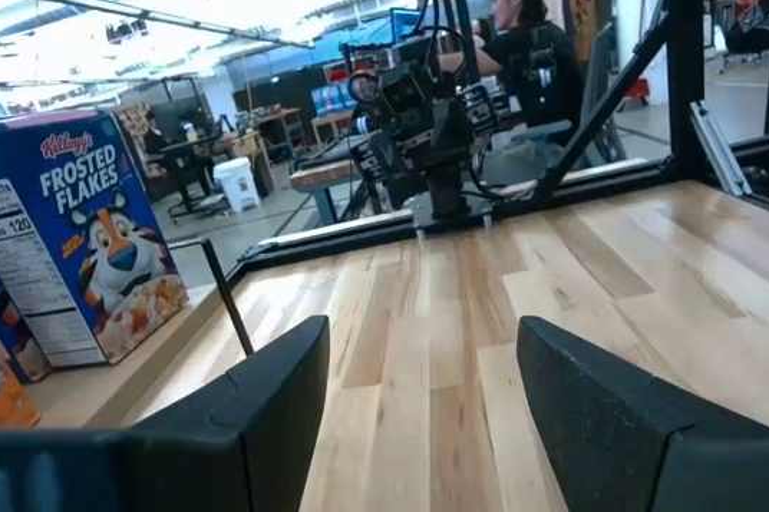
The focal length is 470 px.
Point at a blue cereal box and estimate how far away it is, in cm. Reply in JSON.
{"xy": [38, 175], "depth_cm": 21.1}
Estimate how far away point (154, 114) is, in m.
5.27
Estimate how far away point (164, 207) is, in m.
6.10
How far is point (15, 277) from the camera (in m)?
0.22
